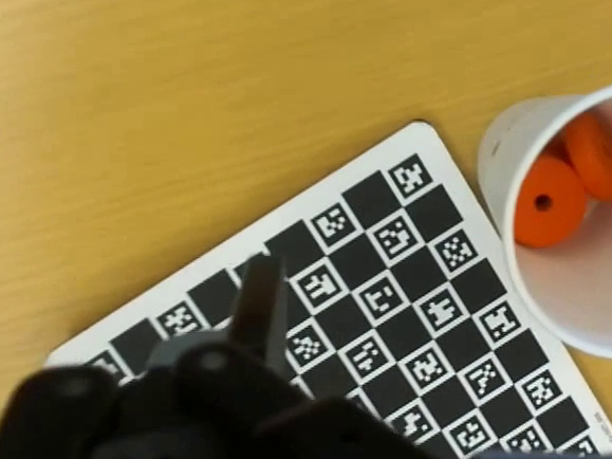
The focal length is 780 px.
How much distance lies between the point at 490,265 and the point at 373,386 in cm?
7.6

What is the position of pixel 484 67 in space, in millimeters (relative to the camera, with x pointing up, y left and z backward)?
(71, -78, -331)

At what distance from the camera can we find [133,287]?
1.179 feet

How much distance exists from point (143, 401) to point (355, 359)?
0.802 ft

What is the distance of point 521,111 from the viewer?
0.30 m

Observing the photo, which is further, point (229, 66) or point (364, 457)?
point (229, 66)

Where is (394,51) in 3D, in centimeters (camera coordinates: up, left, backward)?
(7.7, -3.9, -33.0)

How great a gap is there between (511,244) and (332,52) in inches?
5.26

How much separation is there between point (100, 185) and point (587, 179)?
0.685 ft

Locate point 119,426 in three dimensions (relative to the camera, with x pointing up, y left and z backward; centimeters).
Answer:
(-2.7, 2.6, -11.1)

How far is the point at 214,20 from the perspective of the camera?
0.33 meters

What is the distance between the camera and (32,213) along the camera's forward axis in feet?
1.15

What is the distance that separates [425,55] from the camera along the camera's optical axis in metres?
0.33

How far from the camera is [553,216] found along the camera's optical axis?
1.042 ft

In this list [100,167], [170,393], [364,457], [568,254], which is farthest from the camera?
[100,167]

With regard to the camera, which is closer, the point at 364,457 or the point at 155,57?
the point at 364,457

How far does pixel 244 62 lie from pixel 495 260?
0.14 metres

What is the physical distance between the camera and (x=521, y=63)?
331 mm

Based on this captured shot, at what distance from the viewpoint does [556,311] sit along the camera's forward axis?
0.26 m

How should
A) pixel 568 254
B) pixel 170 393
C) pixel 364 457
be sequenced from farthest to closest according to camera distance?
pixel 568 254, pixel 170 393, pixel 364 457

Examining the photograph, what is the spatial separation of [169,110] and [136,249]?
0.07m

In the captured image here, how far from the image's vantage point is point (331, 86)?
13.16 inches
